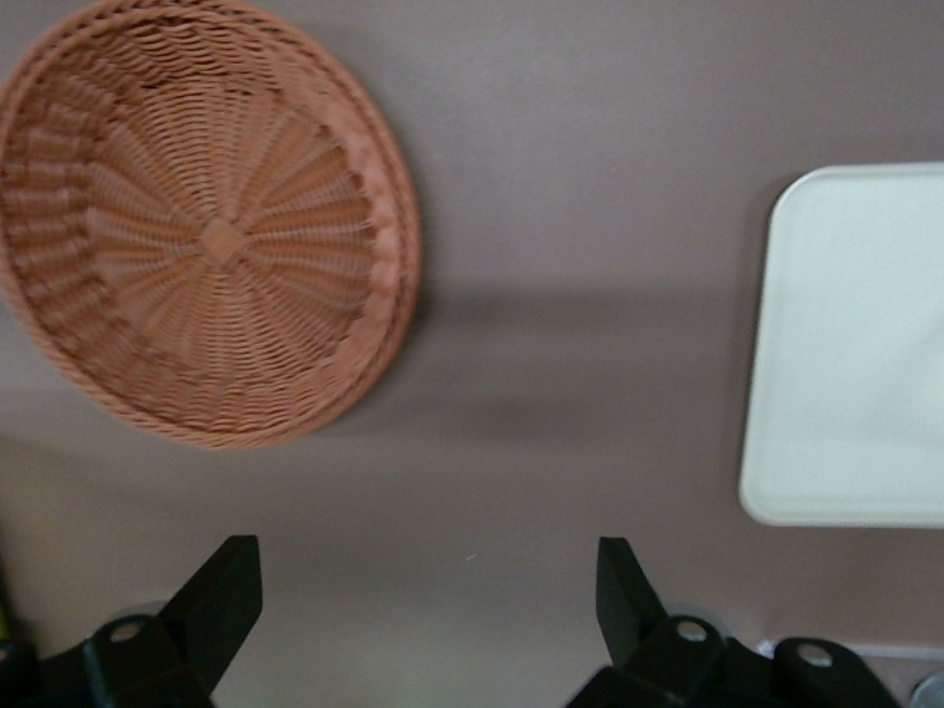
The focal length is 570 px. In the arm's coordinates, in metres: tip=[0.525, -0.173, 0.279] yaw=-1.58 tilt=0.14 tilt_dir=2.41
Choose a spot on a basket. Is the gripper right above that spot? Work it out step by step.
Basket: pixel (211, 221)
Where the gripper would land: (491, 332)
Offset right in the image: about -0.201 m
Offset up in the image: about 0.083 m
Image right, in the arm's axes = (cos(yaw), sin(yaw)) = (cos(-1.58), sin(-1.58)) = (-0.009, -1.000)
Image up, in the arm's axes = (-sin(yaw), cos(yaw)) = (1.000, -0.009)
Move = offset right * image right + offset up * image up = -0.201 * (-0.009, -1.000) + 0.083 * (1.000, -0.009) = (0.085, 0.200) m
New position = tip + move = (0.525, -0.173) + (0.085, 0.200) = (0.610, 0.027) m
Length of the move = sqrt(0.085^2 + 0.200^2) = 0.217 m
Lined up (within 0.02 m)? 0.217 >= 0.02, so no
